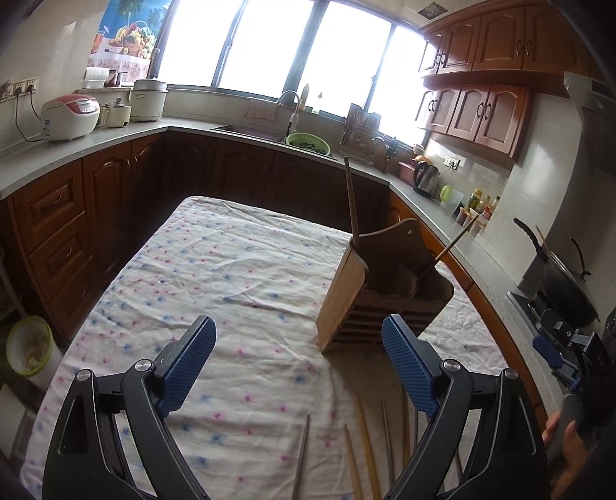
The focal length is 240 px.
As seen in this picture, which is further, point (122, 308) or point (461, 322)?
point (461, 322)

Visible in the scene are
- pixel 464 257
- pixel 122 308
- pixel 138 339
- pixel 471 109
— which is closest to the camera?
pixel 138 339

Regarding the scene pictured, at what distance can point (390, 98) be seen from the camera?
5.489ft

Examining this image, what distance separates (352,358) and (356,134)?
164.2 cm

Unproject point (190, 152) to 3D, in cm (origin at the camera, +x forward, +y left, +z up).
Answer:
(125.0, 64.0, 60.8)

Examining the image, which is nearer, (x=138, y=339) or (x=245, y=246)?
(x=138, y=339)

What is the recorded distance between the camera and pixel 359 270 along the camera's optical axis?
24.1 centimetres

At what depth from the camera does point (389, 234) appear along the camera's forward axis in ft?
0.903

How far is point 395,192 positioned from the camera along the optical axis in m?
1.250

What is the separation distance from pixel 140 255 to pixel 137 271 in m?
0.039

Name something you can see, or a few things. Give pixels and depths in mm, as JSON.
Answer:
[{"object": "flower-dotted white tablecloth", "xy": [230, 277], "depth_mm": 363}]

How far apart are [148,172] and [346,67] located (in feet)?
5.772

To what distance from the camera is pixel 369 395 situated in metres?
0.251

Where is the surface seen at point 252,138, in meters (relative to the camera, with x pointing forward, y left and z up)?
(1.256, 0.254, 0.664)

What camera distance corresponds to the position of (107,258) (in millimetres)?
953

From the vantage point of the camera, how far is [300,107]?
1576mm

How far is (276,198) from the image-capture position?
1437mm

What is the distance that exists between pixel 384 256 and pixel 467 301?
44.6cm
